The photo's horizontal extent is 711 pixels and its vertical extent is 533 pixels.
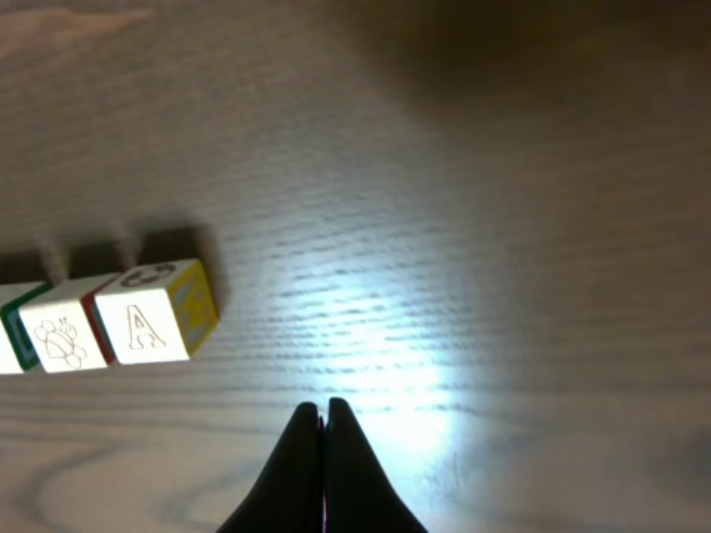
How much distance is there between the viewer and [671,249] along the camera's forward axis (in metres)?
0.164

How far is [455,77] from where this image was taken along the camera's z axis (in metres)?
0.153

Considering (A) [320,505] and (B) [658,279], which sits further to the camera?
(B) [658,279]

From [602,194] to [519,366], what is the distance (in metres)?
0.068

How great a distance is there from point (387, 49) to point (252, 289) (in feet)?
0.329

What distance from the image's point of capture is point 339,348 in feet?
0.637

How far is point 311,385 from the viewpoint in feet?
0.664

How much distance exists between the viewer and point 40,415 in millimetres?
234

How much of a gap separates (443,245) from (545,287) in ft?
0.126

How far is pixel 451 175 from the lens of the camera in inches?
6.48

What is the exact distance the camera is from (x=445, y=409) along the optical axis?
7.77 inches

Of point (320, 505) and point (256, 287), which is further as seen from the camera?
point (256, 287)

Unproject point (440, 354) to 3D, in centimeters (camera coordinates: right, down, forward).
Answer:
(3.2, 3.4, 18.9)

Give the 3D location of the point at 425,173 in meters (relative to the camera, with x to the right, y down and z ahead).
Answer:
(0.023, -0.031, 0.165)

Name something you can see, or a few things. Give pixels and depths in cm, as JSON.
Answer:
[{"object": "blocks", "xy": [37, 322], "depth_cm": 17.4}]

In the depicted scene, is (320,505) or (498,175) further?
(498,175)

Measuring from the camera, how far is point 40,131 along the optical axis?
178 millimetres

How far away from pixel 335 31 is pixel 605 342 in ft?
0.465
